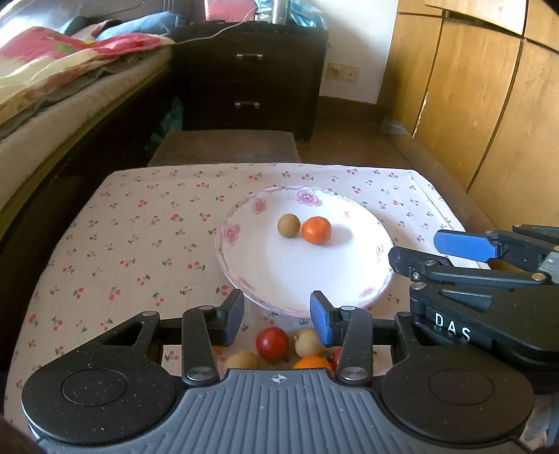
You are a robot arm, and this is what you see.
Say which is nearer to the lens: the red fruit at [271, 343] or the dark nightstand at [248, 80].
the red fruit
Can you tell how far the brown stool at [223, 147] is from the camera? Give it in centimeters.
46.9 cm
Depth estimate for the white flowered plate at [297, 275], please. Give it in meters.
0.262 m
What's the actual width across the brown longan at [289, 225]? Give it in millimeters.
26 mm
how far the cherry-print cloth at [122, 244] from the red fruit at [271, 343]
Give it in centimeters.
21.1 cm
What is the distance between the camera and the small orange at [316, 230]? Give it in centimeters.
28.0 cm
